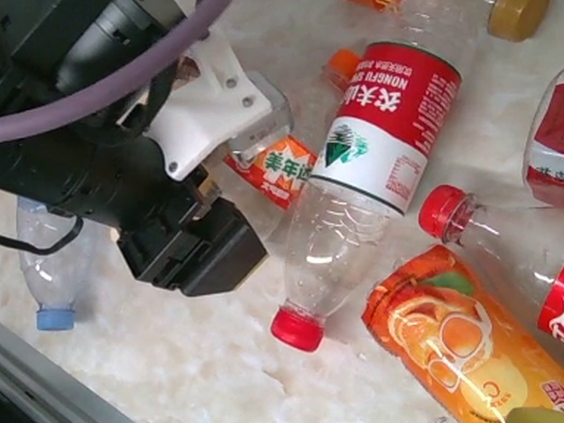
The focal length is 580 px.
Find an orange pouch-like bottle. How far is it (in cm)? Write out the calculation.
Pixel: (434, 315)
Opposite edges: (449, 409), (525, 331)
Size in pixels = √((525 - 449)² + (409 - 331)²) = 109 px
Real size ≈ 5.3 cm
Depth = focal length × real size / size in pixels = 580 × 5.3 / 109 = 28.2 cm
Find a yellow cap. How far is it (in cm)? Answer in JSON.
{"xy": [517, 13], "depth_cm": 32.6}
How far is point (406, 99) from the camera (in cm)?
33.2
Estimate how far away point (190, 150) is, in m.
0.311
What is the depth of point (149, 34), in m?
0.233
